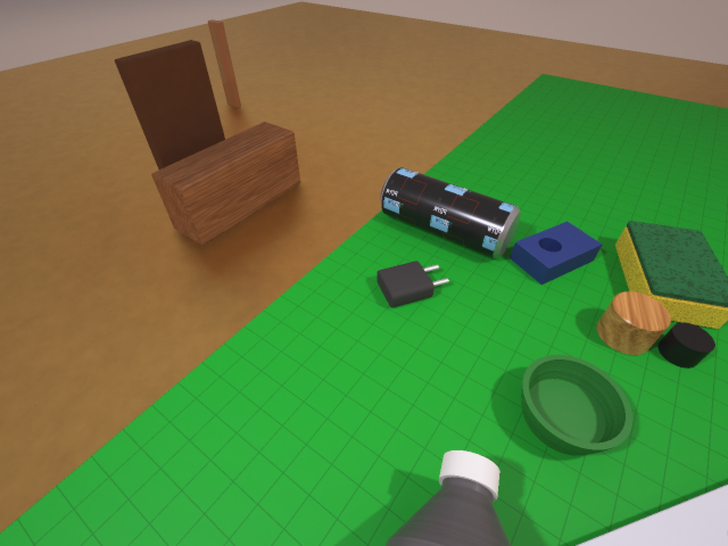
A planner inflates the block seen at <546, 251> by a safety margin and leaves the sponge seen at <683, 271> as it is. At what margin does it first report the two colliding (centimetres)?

2.4 cm

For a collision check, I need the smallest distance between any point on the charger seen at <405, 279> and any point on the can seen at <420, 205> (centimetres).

3.6 cm

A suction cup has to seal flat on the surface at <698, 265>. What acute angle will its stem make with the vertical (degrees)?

0 deg

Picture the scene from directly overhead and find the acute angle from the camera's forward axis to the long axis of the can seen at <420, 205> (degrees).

55 deg

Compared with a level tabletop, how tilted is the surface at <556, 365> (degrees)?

78 deg

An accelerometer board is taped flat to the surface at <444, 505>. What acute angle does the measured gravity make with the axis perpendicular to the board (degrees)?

45 deg

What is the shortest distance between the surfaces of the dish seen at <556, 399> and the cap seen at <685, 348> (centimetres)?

7.4 cm

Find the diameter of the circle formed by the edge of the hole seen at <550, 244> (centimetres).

2.1 cm

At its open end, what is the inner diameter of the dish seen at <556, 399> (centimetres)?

5.8 cm

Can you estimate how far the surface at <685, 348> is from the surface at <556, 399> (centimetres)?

10.7 cm

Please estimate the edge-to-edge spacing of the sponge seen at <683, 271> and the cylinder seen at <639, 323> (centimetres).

1.1 cm

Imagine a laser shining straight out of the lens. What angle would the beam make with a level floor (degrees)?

44 deg

